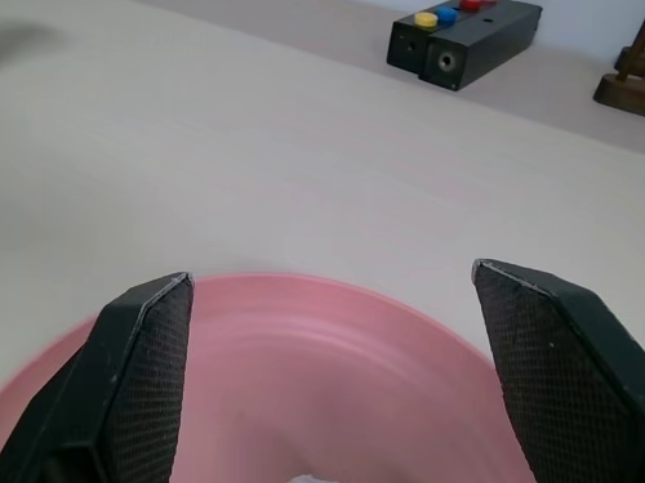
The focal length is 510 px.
The camera sees pixel 279,433 at a depth of 0.179m.
The camera sees pixel 632,36 at a depth of 0.507m.
The z-distance from the camera to pixel 292,299 is 0.218m.
The distance from the camera to pixel 551,406 comes out to 0.075m.
The range from the camera to pixel 360,68 is 0.483m.
